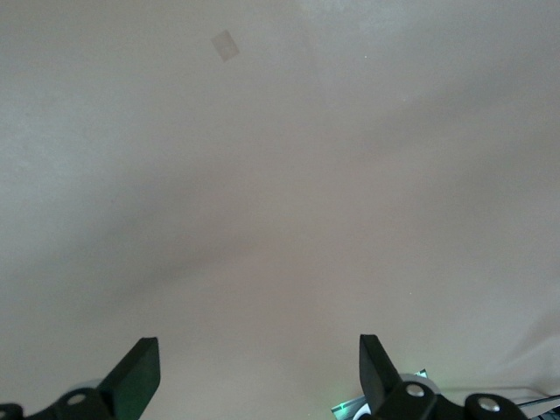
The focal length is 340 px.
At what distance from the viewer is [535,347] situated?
26.39 inches

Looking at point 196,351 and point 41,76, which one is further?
point 196,351

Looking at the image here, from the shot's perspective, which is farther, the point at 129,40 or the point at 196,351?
the point at 196,351

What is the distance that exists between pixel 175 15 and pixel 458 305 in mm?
629

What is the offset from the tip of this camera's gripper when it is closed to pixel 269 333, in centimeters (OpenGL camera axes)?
(-1.3, -14.1, -40.8)

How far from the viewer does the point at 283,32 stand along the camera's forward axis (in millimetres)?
408

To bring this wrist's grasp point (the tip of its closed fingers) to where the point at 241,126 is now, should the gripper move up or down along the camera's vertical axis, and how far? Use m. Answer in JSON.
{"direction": "up", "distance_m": 0.177}

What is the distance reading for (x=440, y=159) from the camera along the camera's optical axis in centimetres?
49.4

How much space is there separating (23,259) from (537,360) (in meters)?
0.939

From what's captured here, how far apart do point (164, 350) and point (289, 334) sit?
0.209m

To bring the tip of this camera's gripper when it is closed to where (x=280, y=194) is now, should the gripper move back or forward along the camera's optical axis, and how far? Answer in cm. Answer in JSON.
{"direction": "forward", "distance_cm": 32.1}

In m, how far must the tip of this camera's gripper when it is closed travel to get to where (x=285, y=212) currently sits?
0.338

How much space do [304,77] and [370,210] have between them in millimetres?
215

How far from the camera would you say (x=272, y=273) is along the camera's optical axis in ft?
1.740

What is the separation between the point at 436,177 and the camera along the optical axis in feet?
1.653

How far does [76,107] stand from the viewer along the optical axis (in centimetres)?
41.1

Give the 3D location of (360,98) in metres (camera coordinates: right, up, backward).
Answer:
(0.103, 0.153, -0.449)

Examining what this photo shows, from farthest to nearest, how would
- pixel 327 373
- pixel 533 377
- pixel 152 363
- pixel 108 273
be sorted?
pixel 533 377 → pixel 327 373 → pixel 108 273 → pixel 152 363

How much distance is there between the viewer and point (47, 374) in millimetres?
545

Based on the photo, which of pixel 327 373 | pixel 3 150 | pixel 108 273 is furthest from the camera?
pixel 327 373

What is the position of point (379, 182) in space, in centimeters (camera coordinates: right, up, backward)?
(14.2, 4.6, -49.7)

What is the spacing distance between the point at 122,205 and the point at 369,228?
35.9 centimetres

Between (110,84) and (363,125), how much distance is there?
325mm

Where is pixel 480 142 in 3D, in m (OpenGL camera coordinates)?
(0.290, 0.105, -0.492)

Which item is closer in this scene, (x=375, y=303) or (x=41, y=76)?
(x=41, y=76)

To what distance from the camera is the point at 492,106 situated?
1.556ft

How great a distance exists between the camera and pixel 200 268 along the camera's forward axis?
51.1 cm
